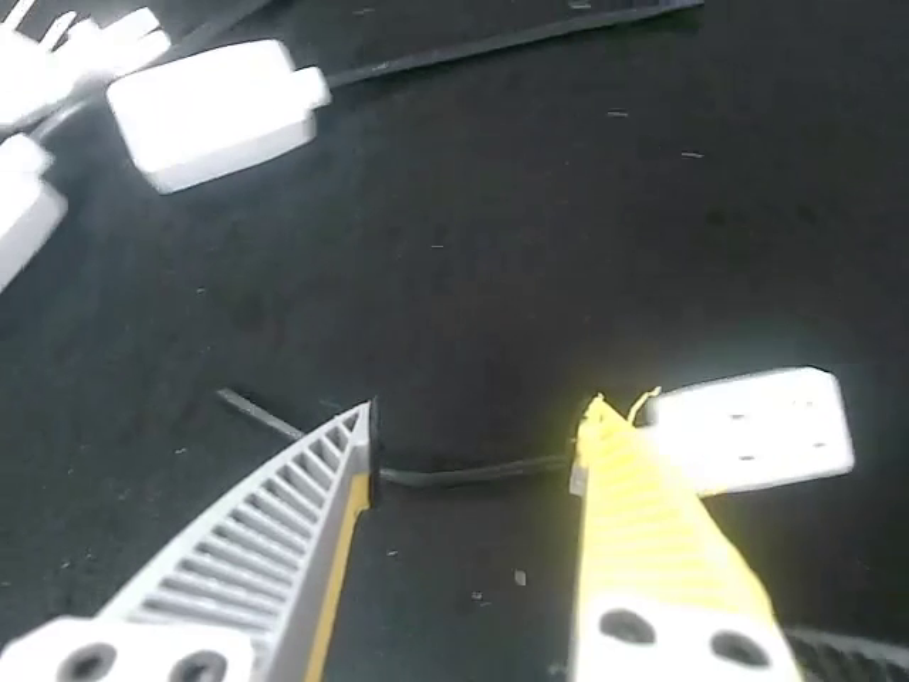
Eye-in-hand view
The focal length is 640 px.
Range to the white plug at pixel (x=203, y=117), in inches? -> roughly 7.6 in
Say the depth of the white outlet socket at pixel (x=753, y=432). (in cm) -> roughly 18.5 cm
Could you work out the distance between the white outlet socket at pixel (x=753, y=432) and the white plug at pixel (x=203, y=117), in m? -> roughly 0.185 m
